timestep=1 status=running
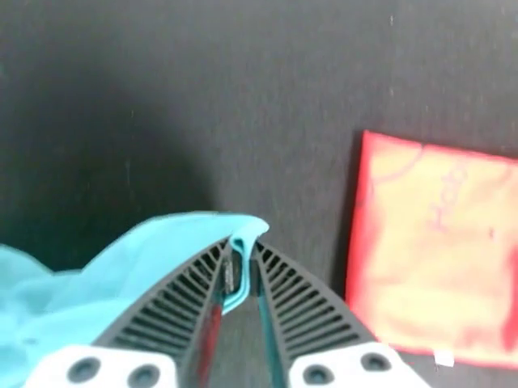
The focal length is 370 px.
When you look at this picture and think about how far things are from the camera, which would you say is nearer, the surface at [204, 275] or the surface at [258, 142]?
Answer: The surface at [204, 275] is closer.
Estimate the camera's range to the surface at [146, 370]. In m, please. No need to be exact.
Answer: I'd estimate 0.07 m.
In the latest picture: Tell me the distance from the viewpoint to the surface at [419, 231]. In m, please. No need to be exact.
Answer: Estimated at 0.27 m.
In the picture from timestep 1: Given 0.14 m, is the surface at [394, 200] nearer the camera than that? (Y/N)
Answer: N
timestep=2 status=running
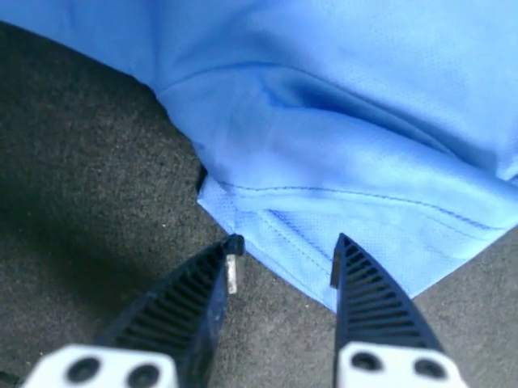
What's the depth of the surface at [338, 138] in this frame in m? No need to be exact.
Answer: That's 0.14 m.
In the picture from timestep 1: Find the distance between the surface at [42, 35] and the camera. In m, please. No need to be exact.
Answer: Estimated at 0.31 m.
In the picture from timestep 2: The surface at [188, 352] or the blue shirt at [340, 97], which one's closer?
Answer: The nearer one is the surface at [188, 352].
